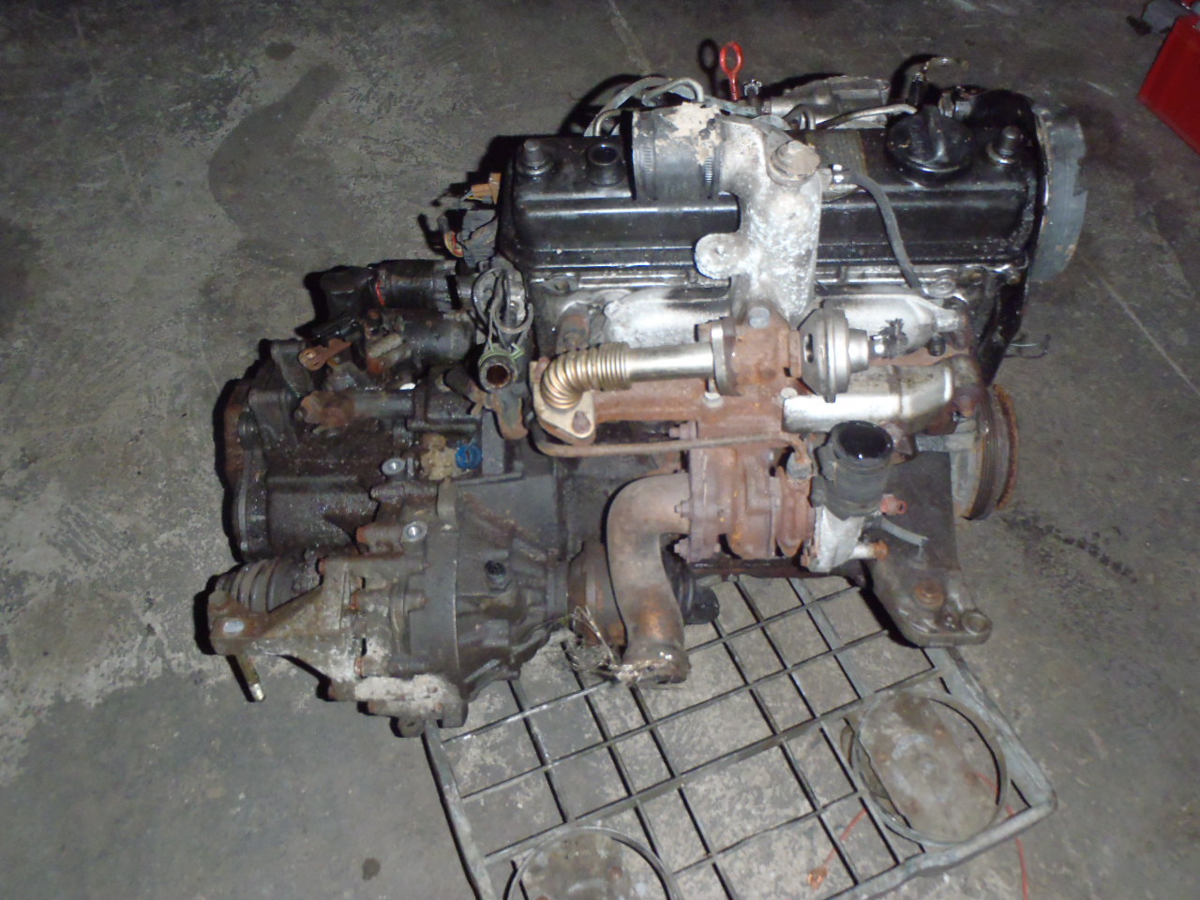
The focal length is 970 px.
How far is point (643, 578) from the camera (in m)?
0.865
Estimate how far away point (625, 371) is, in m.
0.760
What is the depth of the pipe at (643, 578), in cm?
90.5
